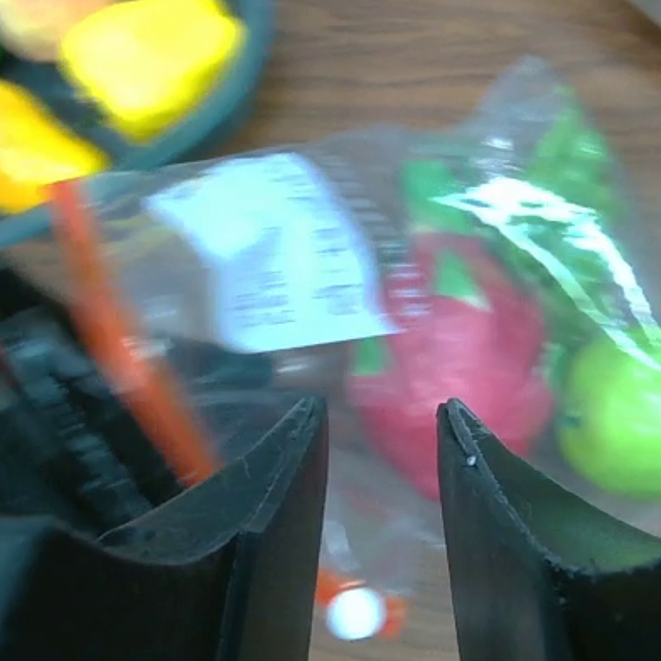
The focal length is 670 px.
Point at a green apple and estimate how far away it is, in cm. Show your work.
Pixel: (651, 424)
Endpoints: (647, 495), (657, 330)
Size in pixels = √((657 - 647)² + (495 - 330)²) = 165 px
True size ≈ 7.2 cm
Distance from the camera = focal length · true size / size in pixels = 670 · 7.2 / 165 = 29.2 cm
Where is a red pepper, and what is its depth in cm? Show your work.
Pixel: (476, 351)
Endpoints: (373, 443), (522, 294)
Size in pixels = √((522 - 373)² + (443 - 294)²) = 211 px
True size ≈ 9.1 cm
Distance from the camera = focal length · true size / size in pixels = 670 · 9.1 / 211 = 28.9 cm
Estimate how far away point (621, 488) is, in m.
0.292
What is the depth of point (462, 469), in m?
0.102
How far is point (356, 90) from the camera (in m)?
0.385
